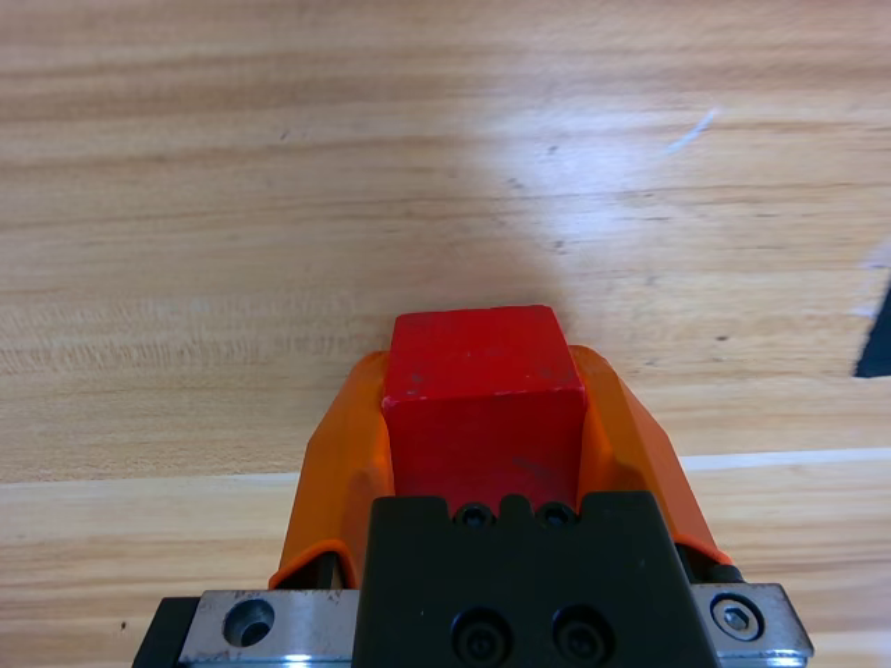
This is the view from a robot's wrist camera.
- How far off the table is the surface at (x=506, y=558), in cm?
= 8.3
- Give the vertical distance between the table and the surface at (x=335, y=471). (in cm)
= 5.6
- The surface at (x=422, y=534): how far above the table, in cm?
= 7.9
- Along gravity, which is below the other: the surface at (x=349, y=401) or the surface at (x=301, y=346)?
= surface at (x=301, y=346)
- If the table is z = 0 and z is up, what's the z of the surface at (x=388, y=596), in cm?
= 8.8
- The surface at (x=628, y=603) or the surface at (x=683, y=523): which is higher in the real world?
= surface at (x=628, y=603)
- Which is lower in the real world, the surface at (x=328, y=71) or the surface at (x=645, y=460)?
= surface at (x=328, y=71)
